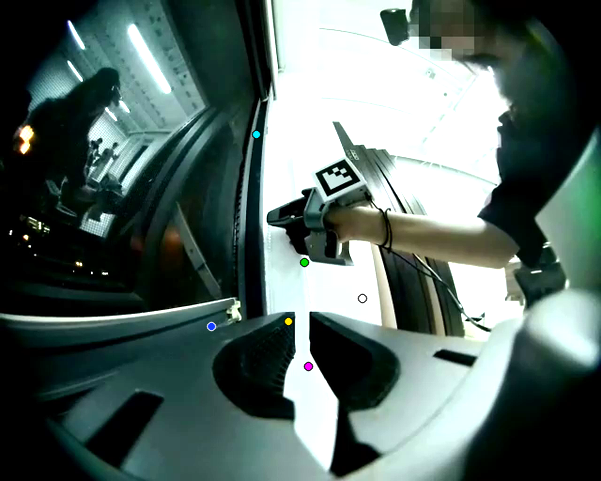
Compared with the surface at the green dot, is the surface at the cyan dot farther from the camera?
yes
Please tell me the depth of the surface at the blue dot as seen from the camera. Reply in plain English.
The estimated depth of the surface at the blue dot from the camera is 5.4 in.
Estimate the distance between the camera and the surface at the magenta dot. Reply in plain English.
The scene depth at the surface at the magenta dot is 9.4 in.
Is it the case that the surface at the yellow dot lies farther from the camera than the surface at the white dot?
no
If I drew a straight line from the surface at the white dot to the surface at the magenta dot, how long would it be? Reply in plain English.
The distance of the surface at the white dot from the surface at the magenta dot is about 7.4 in.
